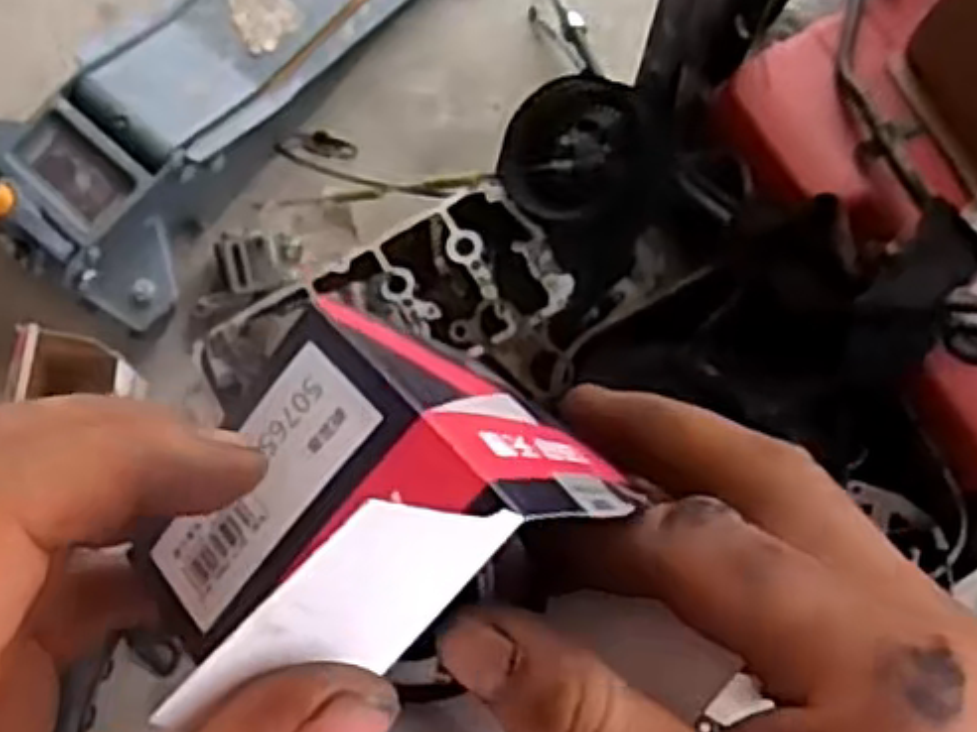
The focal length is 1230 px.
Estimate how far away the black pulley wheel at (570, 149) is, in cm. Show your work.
Edges: (571, 74), (571, 225)
True size ≈ 15.8 cm
Apparent size = 225 - 74 = 151 px
Depth = focal length × true size / apparent size = 1230 × 15.8 / 151 = 128.7 cm
